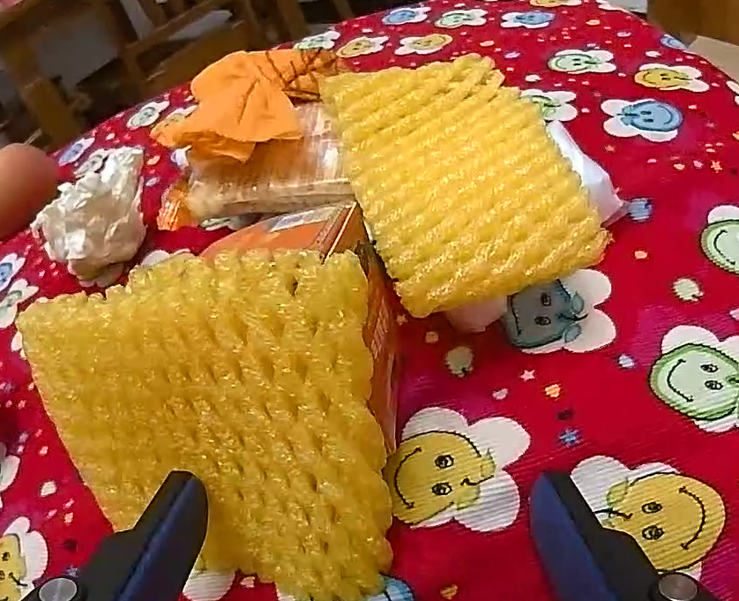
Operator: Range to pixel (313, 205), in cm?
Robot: 16.9cm
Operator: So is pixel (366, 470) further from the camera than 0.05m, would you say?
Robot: Yes
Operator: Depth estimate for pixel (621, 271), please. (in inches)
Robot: 6.0in
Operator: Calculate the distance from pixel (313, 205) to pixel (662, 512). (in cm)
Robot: 13.1cm
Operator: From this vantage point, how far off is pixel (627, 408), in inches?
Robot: 4.8in
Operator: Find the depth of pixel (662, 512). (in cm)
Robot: 10.2cm
